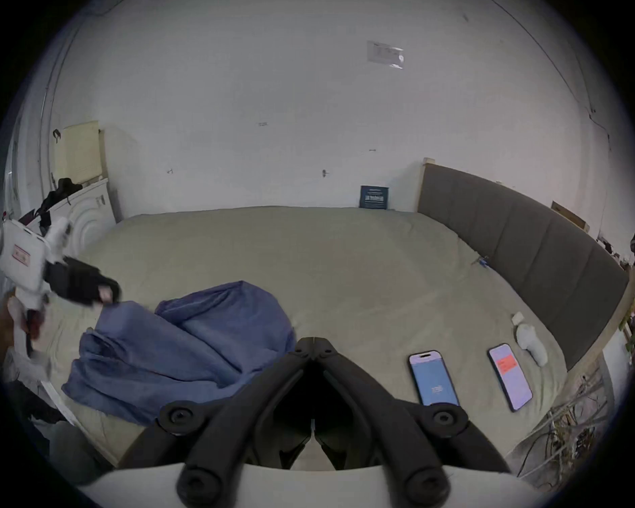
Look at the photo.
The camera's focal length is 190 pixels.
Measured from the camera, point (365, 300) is 43cm away.
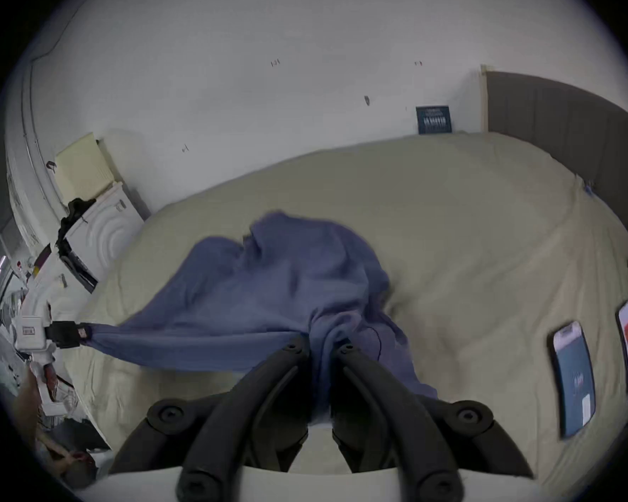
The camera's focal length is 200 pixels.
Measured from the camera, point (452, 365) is 15cm away.
